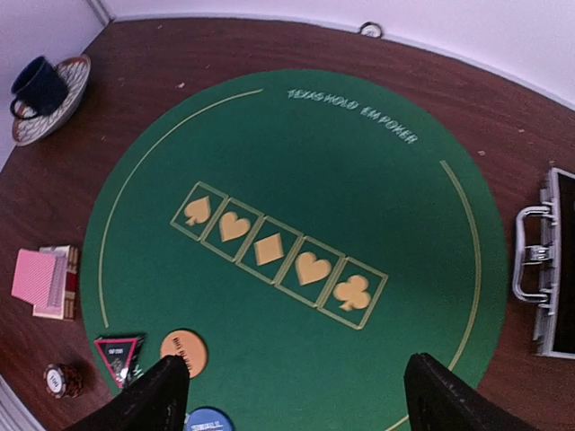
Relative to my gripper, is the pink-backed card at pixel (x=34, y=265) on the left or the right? left
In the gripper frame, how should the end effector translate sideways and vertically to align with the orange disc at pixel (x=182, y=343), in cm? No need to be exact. left by 11, down by 14
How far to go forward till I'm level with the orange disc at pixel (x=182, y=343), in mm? 131
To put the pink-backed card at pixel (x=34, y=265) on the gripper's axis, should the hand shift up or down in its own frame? down
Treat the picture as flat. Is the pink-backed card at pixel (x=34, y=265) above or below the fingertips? above
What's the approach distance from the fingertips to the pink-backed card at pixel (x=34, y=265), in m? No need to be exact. 0.17
